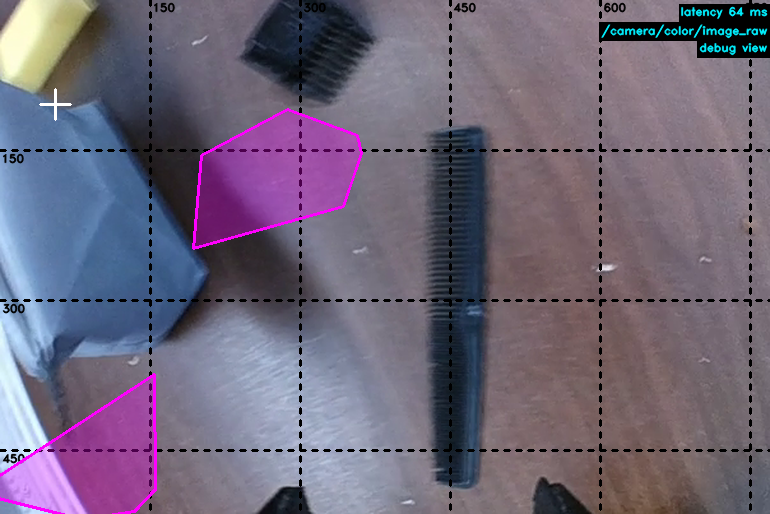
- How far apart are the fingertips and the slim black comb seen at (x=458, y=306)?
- about 11.1 cm
